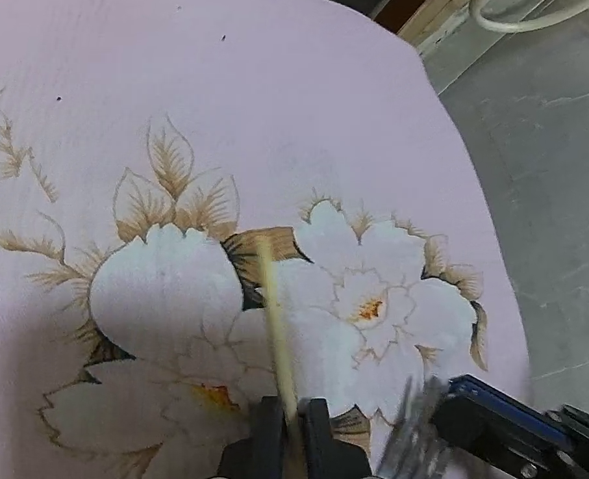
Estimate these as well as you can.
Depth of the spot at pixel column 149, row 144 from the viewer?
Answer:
That's 13.9 centimeters.
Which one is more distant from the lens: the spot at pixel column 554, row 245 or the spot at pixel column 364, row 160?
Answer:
The spot at pixel column 554, row 245.
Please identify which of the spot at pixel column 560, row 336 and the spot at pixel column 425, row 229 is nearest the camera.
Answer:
Pretty sure it's the spot at pixel column 425, row 229.
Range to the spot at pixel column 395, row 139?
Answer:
About 20.6 centimeters.
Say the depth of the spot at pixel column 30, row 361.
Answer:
That's 9.1 centimeters.
